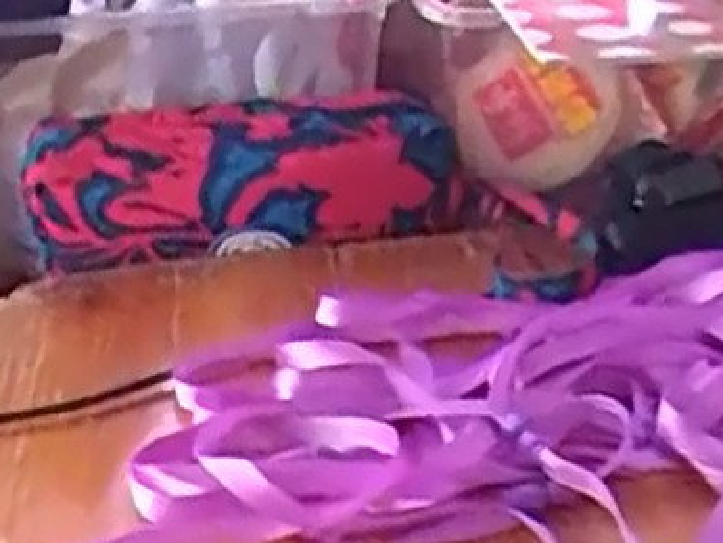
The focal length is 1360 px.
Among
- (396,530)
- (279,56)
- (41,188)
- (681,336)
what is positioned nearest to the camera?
(396,530)

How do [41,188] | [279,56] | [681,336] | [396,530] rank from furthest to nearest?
[279,56] > [41,188] > [681,336] > [396,530]

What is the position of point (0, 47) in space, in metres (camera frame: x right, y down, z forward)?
(-0.160, -0.099, 0.590)

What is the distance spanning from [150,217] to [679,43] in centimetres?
22.0

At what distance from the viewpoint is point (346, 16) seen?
2.012ft

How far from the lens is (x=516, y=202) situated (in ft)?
1.90

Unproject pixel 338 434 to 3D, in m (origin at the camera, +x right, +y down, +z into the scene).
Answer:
(-0.007, 0.050, 0.418)

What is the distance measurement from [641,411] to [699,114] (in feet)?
0.80

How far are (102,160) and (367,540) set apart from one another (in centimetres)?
23.4

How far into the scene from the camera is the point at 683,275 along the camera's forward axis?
46.8 cm

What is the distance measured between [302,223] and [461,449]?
7.30 inches

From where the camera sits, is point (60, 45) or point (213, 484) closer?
point (213, 484)

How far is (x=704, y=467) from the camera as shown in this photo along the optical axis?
407mm

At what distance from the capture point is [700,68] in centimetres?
60.2

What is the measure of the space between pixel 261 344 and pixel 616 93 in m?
0.23

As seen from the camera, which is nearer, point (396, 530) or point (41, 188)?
point (396, 530)

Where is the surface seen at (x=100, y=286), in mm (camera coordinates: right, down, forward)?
(-107, 6, 555)

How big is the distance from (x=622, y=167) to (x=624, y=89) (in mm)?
65

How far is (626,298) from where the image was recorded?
0.46 metres

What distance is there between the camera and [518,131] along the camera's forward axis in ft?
2.06

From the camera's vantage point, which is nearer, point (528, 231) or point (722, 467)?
point (722, 467)

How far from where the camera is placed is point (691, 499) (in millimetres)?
405

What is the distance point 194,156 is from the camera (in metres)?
0.56
